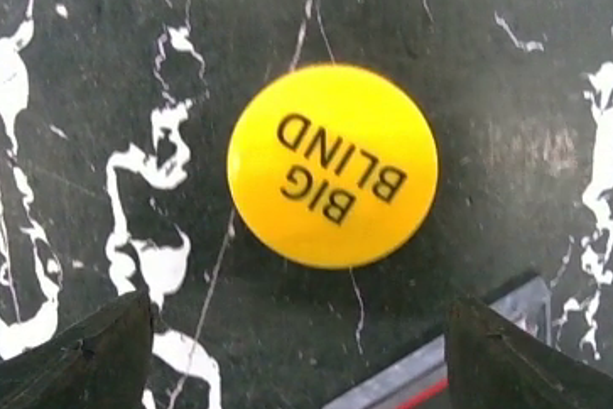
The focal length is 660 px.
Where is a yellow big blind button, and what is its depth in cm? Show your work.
Pixel: (333, 166)
Endpoints: (258, 92), (406, 241)
Apparent size = sqrt((406 - 258)**2 + (241 - 92)**2) = 210 px
Real size ~ 5.0 cm
Distance = focal length * real size / apparent size = 660 * 5.0 / 210 = 15.7 cm
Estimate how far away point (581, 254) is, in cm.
16.8
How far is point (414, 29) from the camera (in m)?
0.149
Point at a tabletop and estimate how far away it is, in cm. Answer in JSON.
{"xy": [605, 14], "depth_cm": 14.5}
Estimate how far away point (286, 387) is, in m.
0.190
